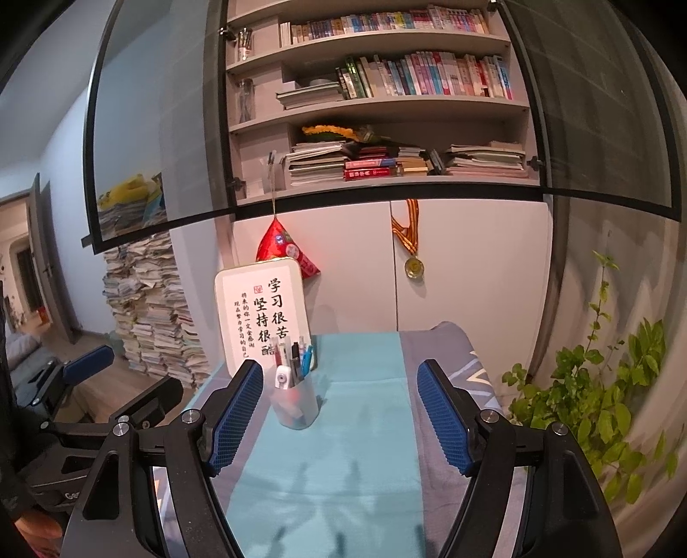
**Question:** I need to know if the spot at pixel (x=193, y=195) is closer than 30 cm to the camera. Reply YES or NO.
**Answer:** NO

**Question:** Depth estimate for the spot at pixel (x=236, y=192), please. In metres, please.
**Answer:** 0.812 m

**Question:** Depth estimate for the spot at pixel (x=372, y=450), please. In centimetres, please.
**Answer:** 33.6 cm

